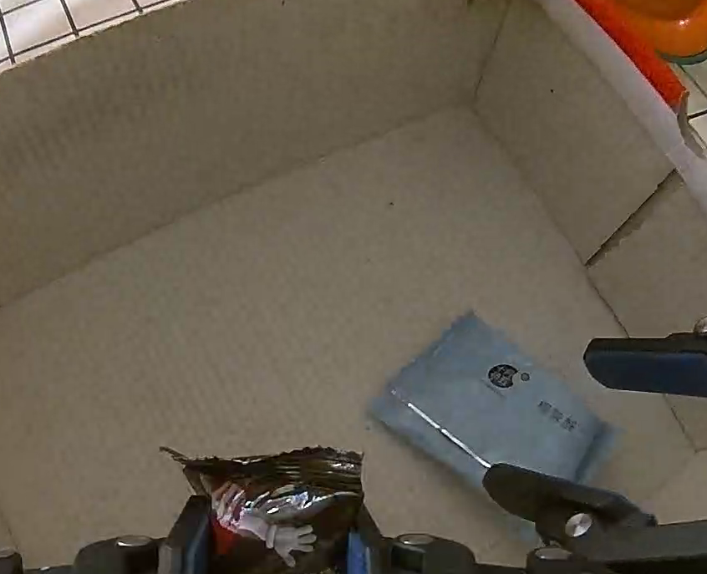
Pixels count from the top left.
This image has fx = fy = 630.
What's the camera depth reading for the dark snack packet? Roughly is fine. Tell me briefly.
Answer: 12 centimeters or so.
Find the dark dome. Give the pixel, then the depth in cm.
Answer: This photo doesn't show any dark dome.
Let me know the depth of the spot at (585,448). Roughly is fine. Tell me briefly.
Answer: I'd estimate 21 centimeters.
